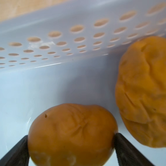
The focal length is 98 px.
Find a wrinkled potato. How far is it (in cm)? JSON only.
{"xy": [154, 94], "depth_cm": 7.1}
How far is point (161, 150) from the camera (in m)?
0.11
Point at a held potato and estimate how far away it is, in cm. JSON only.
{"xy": [71, 130], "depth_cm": 7.6}
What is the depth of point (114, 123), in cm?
9.3
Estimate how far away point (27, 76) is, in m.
0.14
